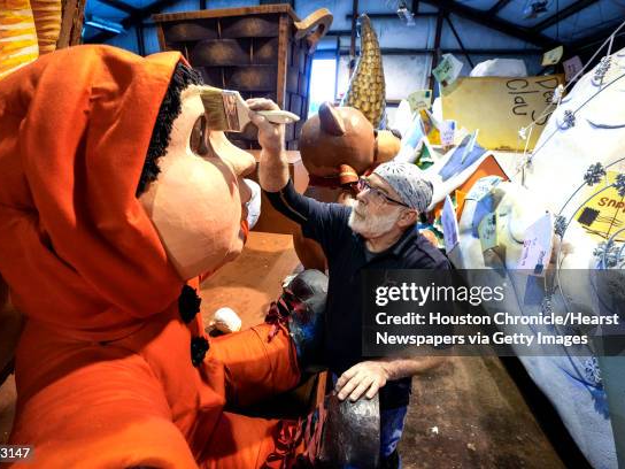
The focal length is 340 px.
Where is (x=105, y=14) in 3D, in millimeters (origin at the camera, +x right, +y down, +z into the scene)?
(-4101, -4344, 6536)

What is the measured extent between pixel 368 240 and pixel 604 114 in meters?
0.96

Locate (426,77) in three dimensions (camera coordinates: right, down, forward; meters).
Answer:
(2.21, -3.05, 6.70)

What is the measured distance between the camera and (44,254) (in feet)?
1.40

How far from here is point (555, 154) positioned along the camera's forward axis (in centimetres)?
134

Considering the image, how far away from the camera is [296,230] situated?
54.0 inches

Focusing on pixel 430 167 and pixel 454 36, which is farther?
pixel 454 36

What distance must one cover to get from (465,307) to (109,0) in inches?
308

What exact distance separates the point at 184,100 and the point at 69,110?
0.16 meters

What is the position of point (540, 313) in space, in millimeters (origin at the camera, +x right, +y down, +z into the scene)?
(719, 249, 1104)

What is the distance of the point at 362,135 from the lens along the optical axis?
1.42 m

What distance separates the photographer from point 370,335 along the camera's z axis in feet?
3.17

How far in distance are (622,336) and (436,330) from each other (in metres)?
0.42

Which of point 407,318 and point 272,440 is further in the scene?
point 407,318

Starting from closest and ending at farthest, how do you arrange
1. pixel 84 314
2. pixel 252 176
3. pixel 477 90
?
pixel 84 314
pixel 252 176
pixel 477 90

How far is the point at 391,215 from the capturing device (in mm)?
964

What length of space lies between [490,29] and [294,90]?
5775 millimetres

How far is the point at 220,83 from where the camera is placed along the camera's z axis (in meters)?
2.36

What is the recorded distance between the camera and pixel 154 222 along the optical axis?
1.55 feet

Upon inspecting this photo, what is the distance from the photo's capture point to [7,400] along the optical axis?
741 mm

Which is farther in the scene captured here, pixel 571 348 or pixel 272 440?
pixel 571 348

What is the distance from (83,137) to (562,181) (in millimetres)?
1427

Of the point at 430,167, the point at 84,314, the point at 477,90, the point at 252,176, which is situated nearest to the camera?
the point at 84,314
